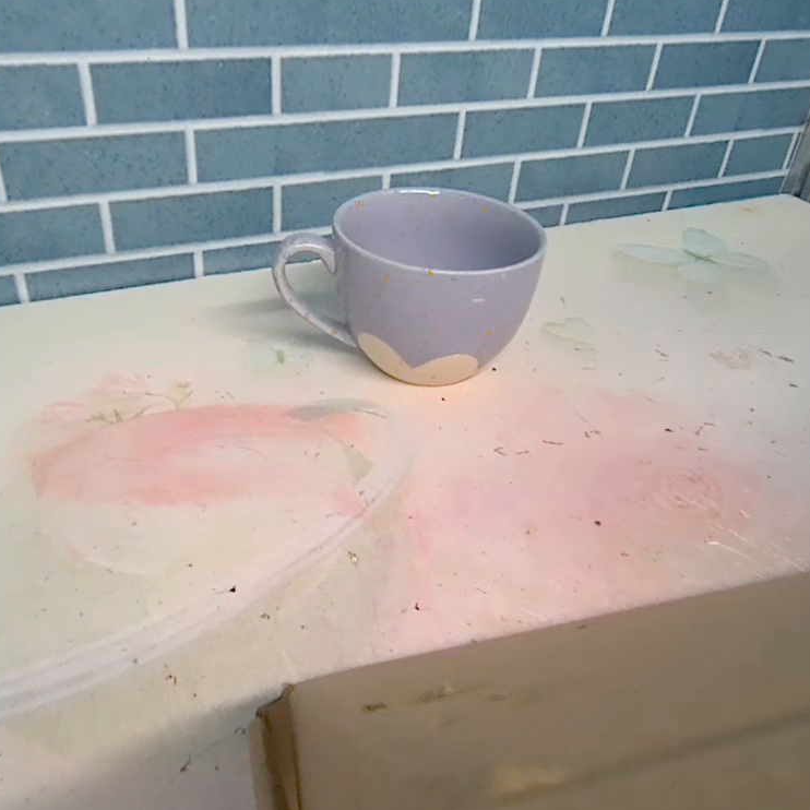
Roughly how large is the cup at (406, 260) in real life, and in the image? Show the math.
Physical span ≈ 12.3 cm
Endpoints: (335, 214), (515, 331)
Span in the image = √((515 − 335)² + (331 − 214)²) = 215 px
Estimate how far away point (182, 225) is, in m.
0.536
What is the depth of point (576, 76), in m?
0.617
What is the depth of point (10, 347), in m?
0.428
